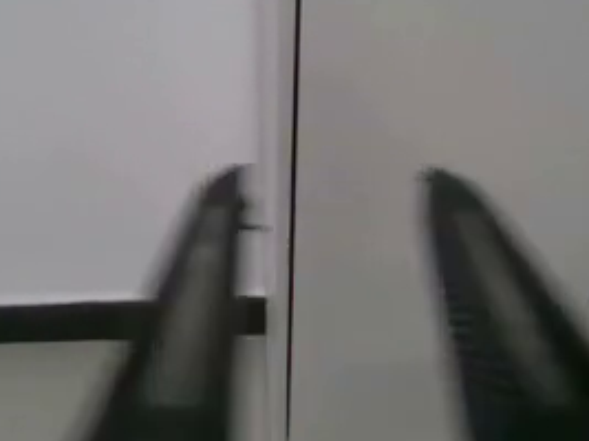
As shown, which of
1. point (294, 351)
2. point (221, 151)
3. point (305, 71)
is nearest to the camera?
point (305, 71)

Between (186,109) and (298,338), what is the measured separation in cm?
26.2

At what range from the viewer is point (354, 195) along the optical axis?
45.4cm

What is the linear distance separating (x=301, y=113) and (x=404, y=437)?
1.205 ft

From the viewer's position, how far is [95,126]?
684 mm

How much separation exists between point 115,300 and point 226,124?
10.55 inches

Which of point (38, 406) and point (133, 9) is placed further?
point (38, 406)

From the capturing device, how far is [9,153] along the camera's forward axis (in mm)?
693

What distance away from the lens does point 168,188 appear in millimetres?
735

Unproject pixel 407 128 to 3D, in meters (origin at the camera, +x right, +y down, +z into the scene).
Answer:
(0.066, -0.054, 0.426)

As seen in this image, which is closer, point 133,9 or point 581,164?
point 581,164

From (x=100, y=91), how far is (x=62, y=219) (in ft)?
0.525

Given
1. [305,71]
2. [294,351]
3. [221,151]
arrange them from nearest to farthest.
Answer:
1. [305,71]
2. [294,351]
3. [221,151]

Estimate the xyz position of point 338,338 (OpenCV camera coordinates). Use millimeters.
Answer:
(33, 89, 544)

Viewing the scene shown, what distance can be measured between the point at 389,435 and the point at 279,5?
42.6 centimetres

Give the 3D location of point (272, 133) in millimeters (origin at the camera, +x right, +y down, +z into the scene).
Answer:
(-14, -51, 418)

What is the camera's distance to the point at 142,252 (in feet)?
2.574

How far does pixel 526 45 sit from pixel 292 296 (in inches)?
9.00

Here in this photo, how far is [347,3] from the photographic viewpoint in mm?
370

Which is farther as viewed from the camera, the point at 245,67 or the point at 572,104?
the point at 245,67

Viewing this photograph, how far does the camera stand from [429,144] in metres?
0.434

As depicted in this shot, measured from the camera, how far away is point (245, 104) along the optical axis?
2.195 ft

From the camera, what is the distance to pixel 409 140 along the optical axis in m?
0.430
